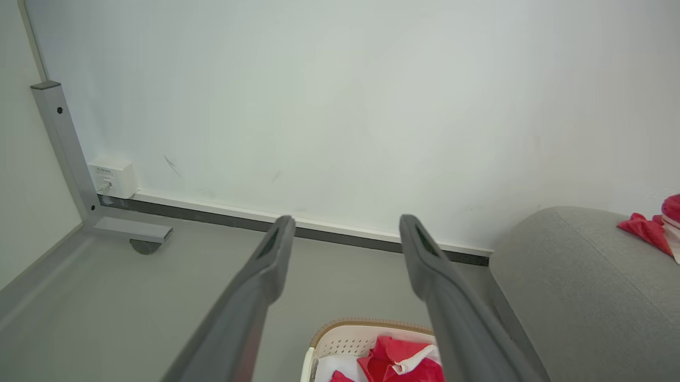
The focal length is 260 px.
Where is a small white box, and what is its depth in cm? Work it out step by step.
Position in the image: (113, 177)
Opposite edges: (112, 157), (112, 196)
Size in the image = 196 - 157 = 39 px
Physical size ≈ 10.2 cm
Depth = focal length * physical size / size in the image = 260 * 10.2 / 39 = 68.0 cm
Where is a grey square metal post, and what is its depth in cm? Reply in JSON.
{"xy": [61, 137], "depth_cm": 46.1}
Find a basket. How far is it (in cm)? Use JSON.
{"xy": [343, 345], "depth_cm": 45.5}
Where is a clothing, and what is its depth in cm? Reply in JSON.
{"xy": [396, 366], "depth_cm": 41.1}
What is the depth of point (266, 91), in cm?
57.0
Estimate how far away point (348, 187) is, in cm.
70.5
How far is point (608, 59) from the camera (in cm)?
52.5
